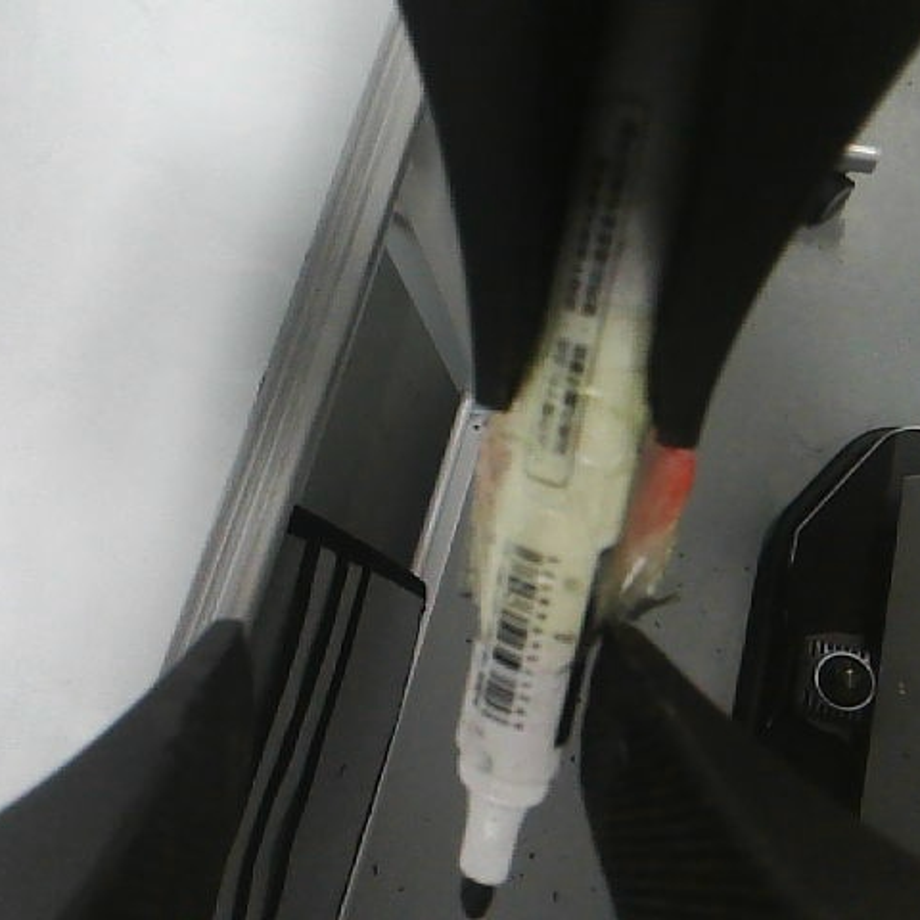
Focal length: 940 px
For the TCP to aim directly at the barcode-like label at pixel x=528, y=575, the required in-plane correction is 0.5 inches right and 0.5 inches up.
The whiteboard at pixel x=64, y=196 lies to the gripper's left.
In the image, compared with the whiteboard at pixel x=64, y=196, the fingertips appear lower.
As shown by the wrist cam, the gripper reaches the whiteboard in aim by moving up.
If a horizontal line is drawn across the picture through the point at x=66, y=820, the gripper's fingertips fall above it.
